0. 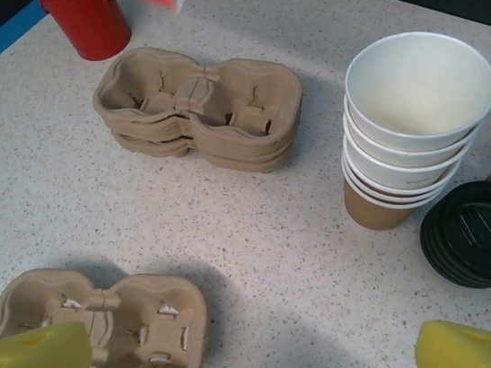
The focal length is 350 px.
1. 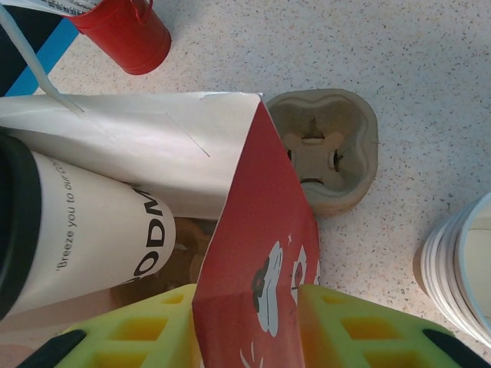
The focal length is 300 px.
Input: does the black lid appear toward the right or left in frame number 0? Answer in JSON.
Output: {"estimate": "right"}
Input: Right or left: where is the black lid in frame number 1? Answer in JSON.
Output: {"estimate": "left"}
